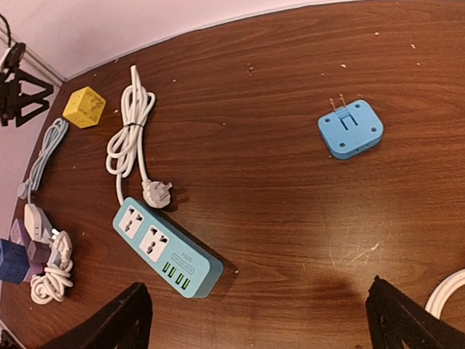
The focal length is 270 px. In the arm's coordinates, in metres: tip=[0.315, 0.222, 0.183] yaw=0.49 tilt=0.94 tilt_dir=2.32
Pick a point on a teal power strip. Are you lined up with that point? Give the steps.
Teal power strip: at (185, 266)
Where the gripper would land if it went straight down: (318, 290)
Error right in the picture ≈ -0.130 m
Error up in the picture ≈ 0.026 m
Picture right, in the arm's axes = (cos(yaw), sin(yaw)) = (cos(0.49), sin(0.49)) = (0.882, 0.471)
Picture up, in the arm's axes = (-sin(yaw), cos(yaw)) = (-0.471, 0.882)
Move = error right * picture right + error up * picture up = -0.130 * (0.882, 0.471) + 0.026 * (-0.471, 0.882) = (-0.127, -0.038) m
Target = tip + move = (0.315, 0.222) + (-0.127, -0.038) = (0.188, 0.184) m
Distance to move = sqrt((-0.127)^2 + (-0.038)^2) = 0.133 m
Lined up (within 0.02 m)? 0.133 >= 0.02, so no
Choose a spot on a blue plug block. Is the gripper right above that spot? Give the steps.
Blue plug block: at (351, 129)
Where the gripper would land if it went straight down: (318, 290)
Error right in the picture ≈ 0.055 m
Error up in the picture ≈ 0.162 m
Picture right, in the arm's axes = (cos(yaw), sin(yaw)) = (cos(0.49), sin(0.49)) = (0.882, 0.471)
Picture up, in the arm's axes = (-sin(yaw), cos(yaw)) = (-0.471, 0.882)
Move = error right * picture right + error up * picture up = 0.055 * (0.882, 0.471) + 0.162 * (-0.471, 0.882) = (-0.028, 0.169) m
Target = tip + move = (0.315, 0.222) + (-0.028, 0.169) = (0.287, 0.391) m
Distance to move = sqrt((-0.028)^2 + 0.169^2) = 0.171 m
Lined up (within 0.02 m)? 0.171 >= 0.02, so no
